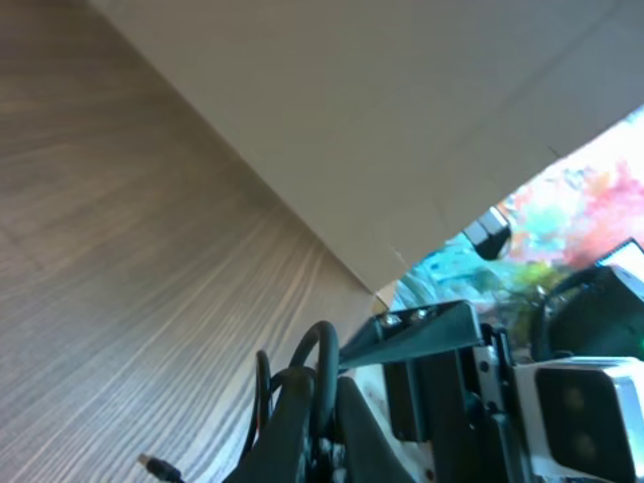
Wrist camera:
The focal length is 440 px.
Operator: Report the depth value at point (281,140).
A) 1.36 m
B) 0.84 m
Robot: B)
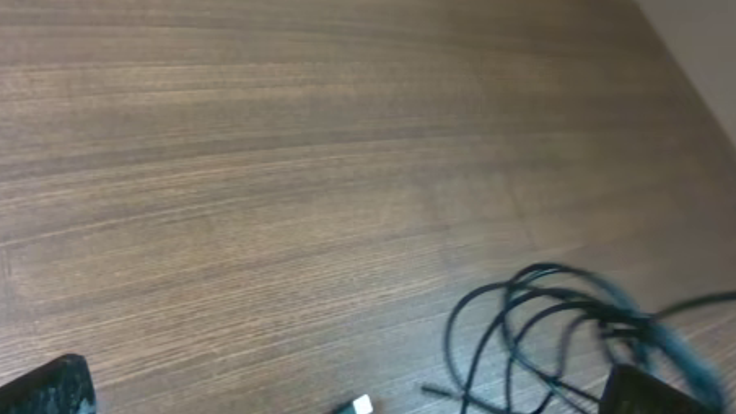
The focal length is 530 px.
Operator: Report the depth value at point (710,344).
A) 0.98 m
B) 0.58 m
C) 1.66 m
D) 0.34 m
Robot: B)
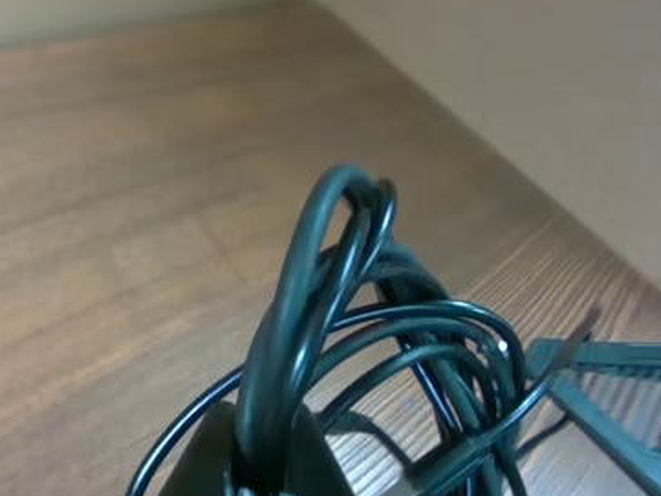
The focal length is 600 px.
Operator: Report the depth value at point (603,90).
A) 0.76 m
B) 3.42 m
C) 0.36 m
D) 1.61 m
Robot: A)
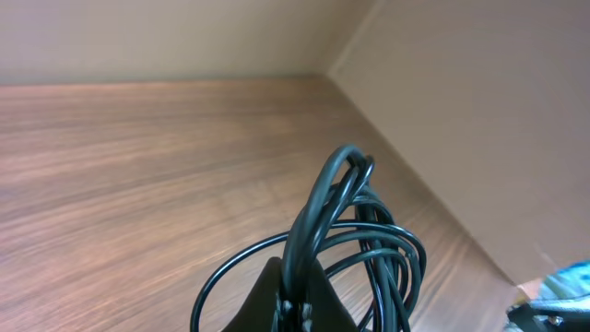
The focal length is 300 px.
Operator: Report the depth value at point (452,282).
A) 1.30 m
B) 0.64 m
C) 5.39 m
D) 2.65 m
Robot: B)
